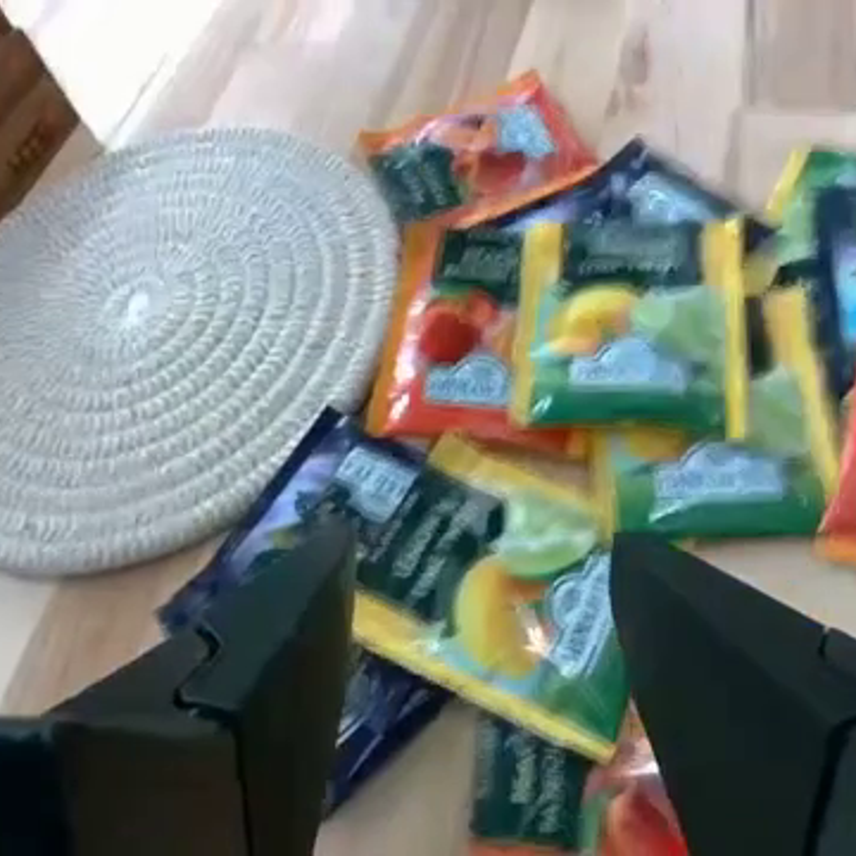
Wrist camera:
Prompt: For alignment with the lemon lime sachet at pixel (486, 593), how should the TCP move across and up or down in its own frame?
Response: Move 5 millimeters to the right and 52 millimeters down.

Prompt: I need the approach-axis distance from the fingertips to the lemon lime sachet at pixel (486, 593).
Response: The lemon lime sachet at pixel (486, 593): 78 millimeters.

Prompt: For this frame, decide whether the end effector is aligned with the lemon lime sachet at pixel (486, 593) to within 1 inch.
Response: No.

